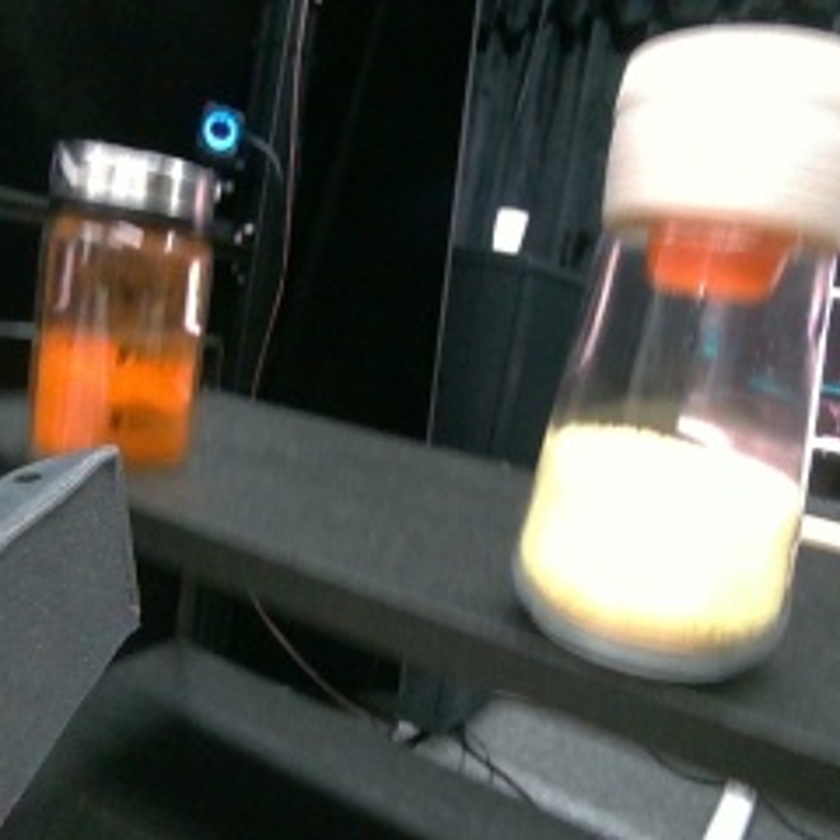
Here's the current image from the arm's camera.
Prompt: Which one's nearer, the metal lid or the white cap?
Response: white cap

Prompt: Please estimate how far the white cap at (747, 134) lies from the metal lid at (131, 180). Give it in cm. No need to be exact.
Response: 18

